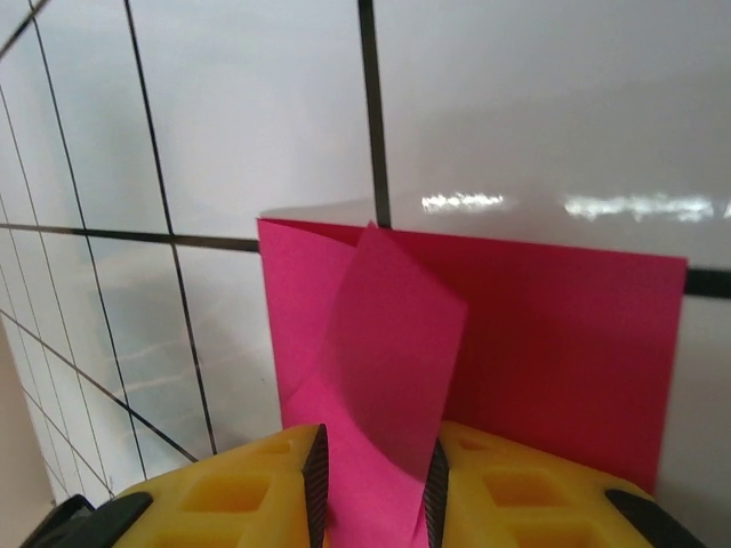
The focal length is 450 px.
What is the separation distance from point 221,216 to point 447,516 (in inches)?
3.96

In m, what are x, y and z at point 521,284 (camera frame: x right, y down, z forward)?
(0.026, 0.001, 0.074)

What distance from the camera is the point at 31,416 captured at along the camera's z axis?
0.56 meters

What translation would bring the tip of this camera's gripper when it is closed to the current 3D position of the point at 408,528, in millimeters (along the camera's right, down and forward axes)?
(8, 23, 11)

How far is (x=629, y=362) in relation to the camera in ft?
0.21

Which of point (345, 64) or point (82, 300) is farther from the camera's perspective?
point (82, 300)

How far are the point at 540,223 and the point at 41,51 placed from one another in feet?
0.80

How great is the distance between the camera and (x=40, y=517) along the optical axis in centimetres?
61.3

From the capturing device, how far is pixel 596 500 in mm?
60

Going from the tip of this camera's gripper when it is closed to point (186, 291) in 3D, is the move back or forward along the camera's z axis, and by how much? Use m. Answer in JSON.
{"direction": "forward", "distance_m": 0.068}

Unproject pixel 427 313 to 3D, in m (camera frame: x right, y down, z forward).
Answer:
(0.012, 0.007, 0.086)

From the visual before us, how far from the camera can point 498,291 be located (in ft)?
0.25

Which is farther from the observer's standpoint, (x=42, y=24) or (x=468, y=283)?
(x=42, y=24)

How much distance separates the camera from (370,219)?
0.09m

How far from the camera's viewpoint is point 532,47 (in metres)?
0.06

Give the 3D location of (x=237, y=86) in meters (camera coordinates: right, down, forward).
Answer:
(-0.032, -0.048, 0.113)

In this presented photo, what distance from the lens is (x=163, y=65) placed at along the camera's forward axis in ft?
0.44

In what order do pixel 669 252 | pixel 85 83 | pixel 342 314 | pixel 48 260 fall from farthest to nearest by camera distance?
pixel 48 260 > pixel 85 83 > pixel 342 314 > pixel 669 252

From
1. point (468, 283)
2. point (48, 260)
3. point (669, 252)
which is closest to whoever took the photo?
point (669, 252)

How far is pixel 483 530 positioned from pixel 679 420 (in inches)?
1.28

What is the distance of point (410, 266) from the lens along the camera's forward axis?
87 mm

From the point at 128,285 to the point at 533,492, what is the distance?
0.19 m

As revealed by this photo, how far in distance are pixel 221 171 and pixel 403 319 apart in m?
0.07

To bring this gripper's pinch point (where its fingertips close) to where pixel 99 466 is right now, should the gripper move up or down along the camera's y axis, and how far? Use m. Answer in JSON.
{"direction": "down", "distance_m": 0.110}

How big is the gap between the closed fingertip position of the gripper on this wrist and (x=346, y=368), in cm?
1.9

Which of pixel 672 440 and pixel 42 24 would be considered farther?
pixel 42 24

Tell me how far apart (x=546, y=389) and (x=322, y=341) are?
0.05 m
